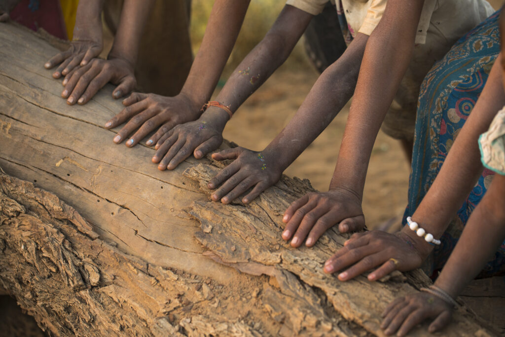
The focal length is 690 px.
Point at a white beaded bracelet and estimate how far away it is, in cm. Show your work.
Pixel: (421, 232)
Edges: (407, 220), (439, 244)
Size in the image = sqrt((439 - 407)^2 + (244 - 220)^2) = 40 px
Real size: about 5.0 cm
Distance from the camera = focal length * real size / size in the image = 690 * 5.0 / 40 = 86.2 cm
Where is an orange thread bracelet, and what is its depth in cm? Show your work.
Pixel: (217, 106)
Edges: (204, 104), (233, 113)
Size in the image = sqrt((233 - 204)^2 + (113 - 104)^2) = 30 px
Real size: about 4.7 cm
Distance from the camera = focal length * real size / size in the image = 690 * 4.7 / 30 = 108.1 cm
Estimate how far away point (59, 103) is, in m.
1.061
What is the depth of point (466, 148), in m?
0.849
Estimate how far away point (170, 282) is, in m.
0.901
